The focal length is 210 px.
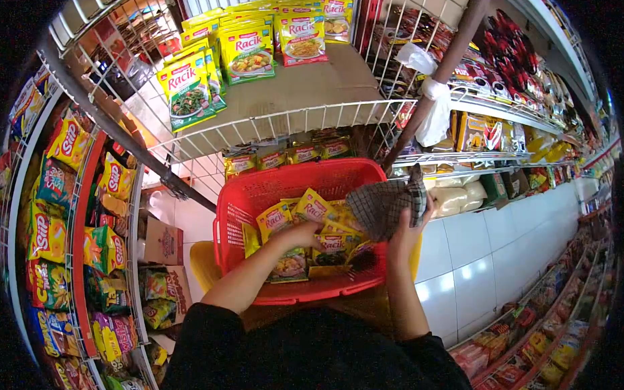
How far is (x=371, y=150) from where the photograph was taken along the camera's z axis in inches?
24.01

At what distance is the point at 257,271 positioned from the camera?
377 millimetres

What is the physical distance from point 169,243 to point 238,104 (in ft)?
3.009

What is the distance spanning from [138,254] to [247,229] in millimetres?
586

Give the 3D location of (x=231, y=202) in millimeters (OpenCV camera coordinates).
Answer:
(-200, 17, 488)

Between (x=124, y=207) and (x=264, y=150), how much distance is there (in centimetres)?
65.1

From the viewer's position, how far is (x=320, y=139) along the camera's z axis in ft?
2.198

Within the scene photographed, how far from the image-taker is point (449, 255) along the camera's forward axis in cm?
100.0

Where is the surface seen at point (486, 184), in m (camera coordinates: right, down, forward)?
(0.930, -0.070, 0.813)

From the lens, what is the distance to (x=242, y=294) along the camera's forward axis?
35.6cm

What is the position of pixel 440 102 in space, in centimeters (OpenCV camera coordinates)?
(19.5, -14.5, 24.9)

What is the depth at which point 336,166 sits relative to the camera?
507 mm

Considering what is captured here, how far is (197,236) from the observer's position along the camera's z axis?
42.74 inches

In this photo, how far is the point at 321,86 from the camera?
374 millimetres

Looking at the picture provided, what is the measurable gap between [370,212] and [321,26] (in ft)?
1.479

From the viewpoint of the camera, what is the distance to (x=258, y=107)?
356mm
